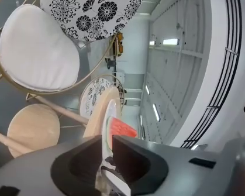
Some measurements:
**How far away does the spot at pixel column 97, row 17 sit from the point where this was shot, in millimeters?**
About 296 mm.

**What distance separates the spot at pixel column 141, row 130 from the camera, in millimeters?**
About 5309 mm.

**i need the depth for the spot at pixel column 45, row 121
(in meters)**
About 0.403 m.

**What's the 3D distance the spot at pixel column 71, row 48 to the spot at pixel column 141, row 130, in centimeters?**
About 561.6 cm.

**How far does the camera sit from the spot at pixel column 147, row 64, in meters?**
About 5.752 m.

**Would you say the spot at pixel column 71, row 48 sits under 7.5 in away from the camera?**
No.

